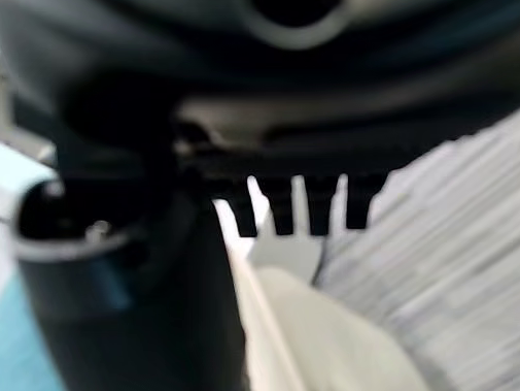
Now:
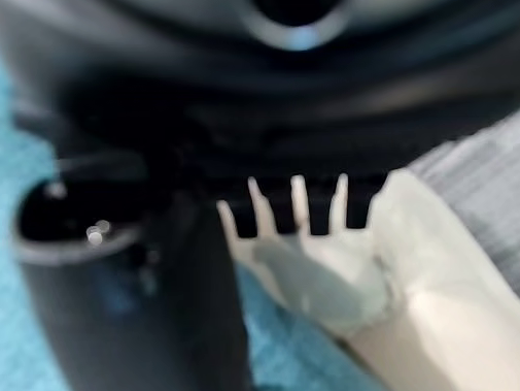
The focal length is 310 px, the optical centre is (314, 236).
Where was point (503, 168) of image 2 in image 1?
[464, 315]
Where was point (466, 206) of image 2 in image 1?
[436, 346]
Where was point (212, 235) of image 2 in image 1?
on the gripper
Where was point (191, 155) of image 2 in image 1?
on the gripper
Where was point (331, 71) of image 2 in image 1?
on the gripper
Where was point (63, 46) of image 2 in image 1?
on the gripper
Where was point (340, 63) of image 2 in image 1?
on the gripper
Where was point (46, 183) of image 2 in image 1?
on the gripper
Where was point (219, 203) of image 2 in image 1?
on the gripper
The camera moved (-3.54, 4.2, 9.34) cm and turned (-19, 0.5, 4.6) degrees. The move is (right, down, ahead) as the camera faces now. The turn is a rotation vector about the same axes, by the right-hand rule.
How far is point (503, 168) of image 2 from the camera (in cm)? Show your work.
Same point in image 1: (464, 315)
Lens distortion: small
Corrected for the turn = (464, 315) rotated by (19, -0.5, -4.6) degrees = (459, 199)
Shift in x = 459 - 503 = -44 px
Pixels from centre = 459 - 314 = 145 px
Depth = (focal length × move right - pixels from centre × move ahead) / shift = (310 × (-3.54) - 145 × 9.34) / (-44) = (-1097.4 - 1354.3) / (-44) = -2451.7 / (-44) = 55.7 cm
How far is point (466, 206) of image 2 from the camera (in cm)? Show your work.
Same point in image 1: (436, 346)
Lens distortion: small
Corrected for the turn = (436, 346) rotated by (19, -0.5, -4.6) degrees = (430, 230)
Shift in x = 430 - 466 = -36 px
Pixels from centre = 430 - 314 = 116 px
Depth = (focal length × move right - pixels from centre × move ahead) / shift = (310 × (-3.54) - 116 × 9.34) / (-36) = (-1097.4 - 1083.44) / (-36) = -2180.84 / (-36) = 60.6 cm
